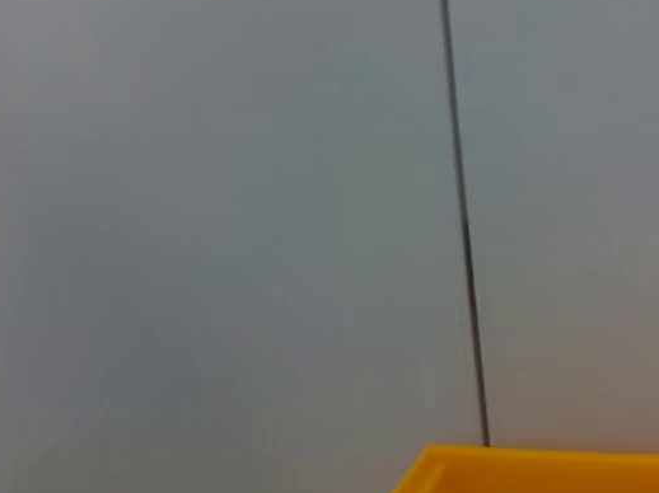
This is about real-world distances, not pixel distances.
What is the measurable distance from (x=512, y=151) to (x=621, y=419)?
0.441ft

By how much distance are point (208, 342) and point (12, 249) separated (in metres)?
0.14

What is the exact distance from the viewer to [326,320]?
40.7 cm

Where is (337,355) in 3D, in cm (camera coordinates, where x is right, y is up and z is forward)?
(0.4, -5.7, 40.8)

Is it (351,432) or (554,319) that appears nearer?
(554,319)

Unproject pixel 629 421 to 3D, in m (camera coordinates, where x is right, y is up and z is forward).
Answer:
(0.138, -0.081, 0.355)

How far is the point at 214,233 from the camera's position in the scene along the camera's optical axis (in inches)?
16.79

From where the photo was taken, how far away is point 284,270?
1.353ft

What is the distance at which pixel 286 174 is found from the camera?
0.40m

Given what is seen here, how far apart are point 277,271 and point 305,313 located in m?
0.03

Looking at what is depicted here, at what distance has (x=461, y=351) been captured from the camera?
0.38m

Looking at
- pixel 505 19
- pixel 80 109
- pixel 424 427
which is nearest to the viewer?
pixel 505 19

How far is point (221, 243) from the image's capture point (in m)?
0.42

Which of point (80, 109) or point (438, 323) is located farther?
point (80, 109)

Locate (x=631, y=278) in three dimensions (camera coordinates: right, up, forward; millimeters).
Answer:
(135, -15, 342)

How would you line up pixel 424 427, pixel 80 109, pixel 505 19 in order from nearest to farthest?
pixel 505 19 < pixel 424 427 < pixel 80 109

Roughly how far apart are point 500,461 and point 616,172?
14.4cm

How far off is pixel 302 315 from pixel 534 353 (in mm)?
123

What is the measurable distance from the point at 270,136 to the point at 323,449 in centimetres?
17.0

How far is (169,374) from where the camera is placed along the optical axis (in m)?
0.45

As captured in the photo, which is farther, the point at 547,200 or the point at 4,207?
the point at 4,207

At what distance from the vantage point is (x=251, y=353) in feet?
1.41

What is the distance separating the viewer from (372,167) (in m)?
0.38
